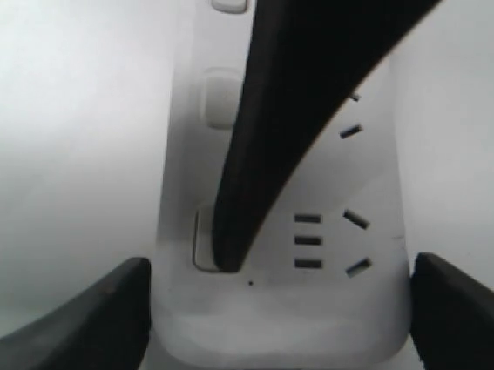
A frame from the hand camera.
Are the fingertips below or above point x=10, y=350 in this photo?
above
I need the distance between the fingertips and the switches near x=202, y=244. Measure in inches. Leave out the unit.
1.1
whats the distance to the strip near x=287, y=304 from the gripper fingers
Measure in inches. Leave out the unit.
0.3
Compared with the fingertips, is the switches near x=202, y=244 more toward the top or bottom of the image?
top
